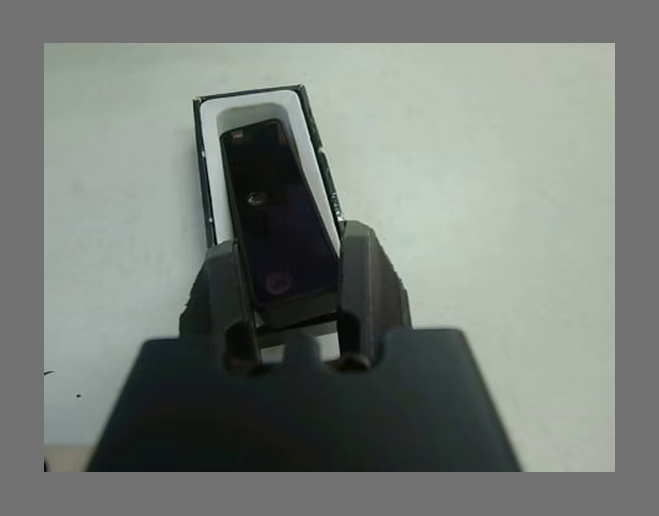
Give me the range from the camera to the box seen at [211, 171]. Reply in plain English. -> 13.5 centimetres or so.
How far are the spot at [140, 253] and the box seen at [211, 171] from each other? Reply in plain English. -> 4.4 centimetres
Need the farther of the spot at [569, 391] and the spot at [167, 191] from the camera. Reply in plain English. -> The spot at [167, 191] is more distant.
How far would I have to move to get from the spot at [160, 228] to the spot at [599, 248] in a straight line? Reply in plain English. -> It comes to 18.7 centimetres.
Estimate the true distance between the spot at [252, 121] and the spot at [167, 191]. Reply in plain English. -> Around 4.8 centimetres.
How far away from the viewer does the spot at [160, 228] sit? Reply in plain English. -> 14.9 centimetres or so.
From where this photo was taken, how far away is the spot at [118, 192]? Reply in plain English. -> 15.4 centimetres or so.
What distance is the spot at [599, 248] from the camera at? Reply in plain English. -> Roughly 16.4 centimetres from the viewpoint.
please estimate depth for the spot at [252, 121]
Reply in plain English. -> That's 15.8 centimetres.
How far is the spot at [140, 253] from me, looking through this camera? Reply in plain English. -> About 14.3 centimetres from the camera.
